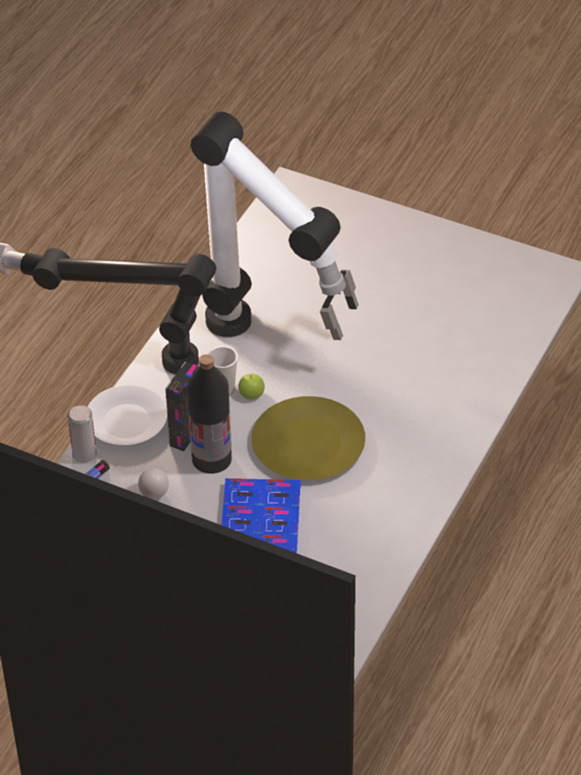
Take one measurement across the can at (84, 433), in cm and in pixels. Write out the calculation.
Physical span ≈ 5.0 cm
Opposite edges: (70, 435), (94, 432)
Span in pixels = sqrt((94 - 70)^2 + (435 - 432)^2) = 24 px
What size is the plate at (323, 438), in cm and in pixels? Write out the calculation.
Physical span ≈ 24.9 cm
Opposite edges: (251, 438), (365, 438)
Span in pixels = 365 - 251 = 114 px
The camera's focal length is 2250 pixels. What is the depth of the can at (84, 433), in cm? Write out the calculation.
Distance from the camera = focal length * physical span / span in pixels = 2250 * 5.0 / 24 = 468.8 cm
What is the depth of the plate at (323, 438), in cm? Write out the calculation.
Distance from the camera = focal length * physical span / span in pixels = 2250 * 24.9 / 114 = 491.4 cm
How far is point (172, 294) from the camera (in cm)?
656.5
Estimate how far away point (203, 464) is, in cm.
486.4
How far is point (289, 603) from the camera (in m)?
4.341
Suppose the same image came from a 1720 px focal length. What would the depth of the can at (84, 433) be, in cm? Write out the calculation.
Distance from the camera = focal length * physical span / span in pixels = 1720 * 5.0 / 24 = 358.3 cm
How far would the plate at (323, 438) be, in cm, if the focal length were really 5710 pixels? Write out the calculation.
Distance from the camera = focal length * physical span / span in pixels = 5710 * 24.9 / 114 = 1247.2 cm
